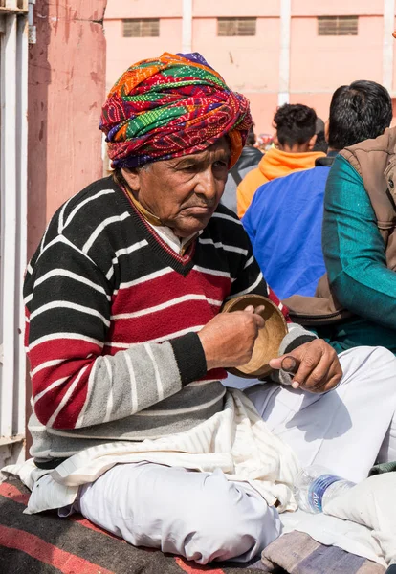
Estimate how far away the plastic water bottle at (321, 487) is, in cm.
275.4
